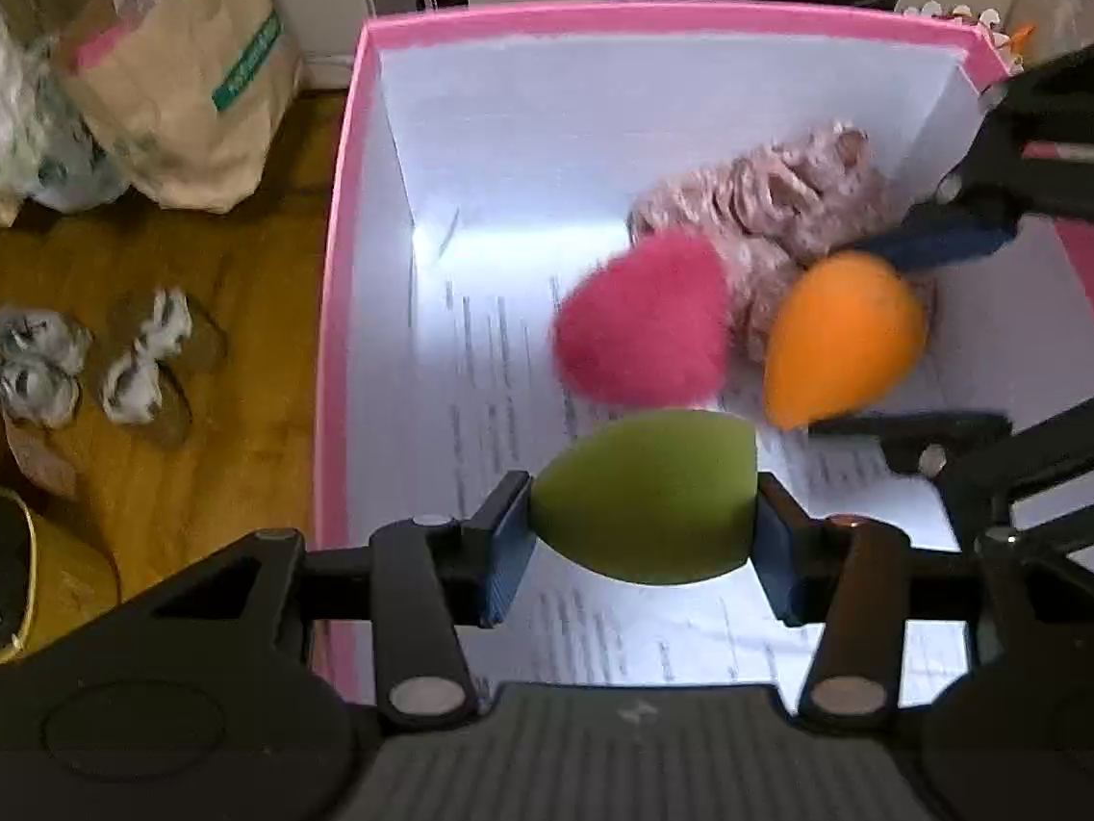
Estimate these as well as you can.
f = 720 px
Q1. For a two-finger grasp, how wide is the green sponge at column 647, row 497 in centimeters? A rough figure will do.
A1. 5 cm.

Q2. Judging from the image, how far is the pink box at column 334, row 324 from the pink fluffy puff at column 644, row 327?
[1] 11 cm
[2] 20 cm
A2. 1

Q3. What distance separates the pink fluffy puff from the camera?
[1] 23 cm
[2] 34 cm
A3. 1

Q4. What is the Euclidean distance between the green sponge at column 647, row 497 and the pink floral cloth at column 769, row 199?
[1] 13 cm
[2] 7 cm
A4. 1

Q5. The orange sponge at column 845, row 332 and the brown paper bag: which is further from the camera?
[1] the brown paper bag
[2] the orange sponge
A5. 1

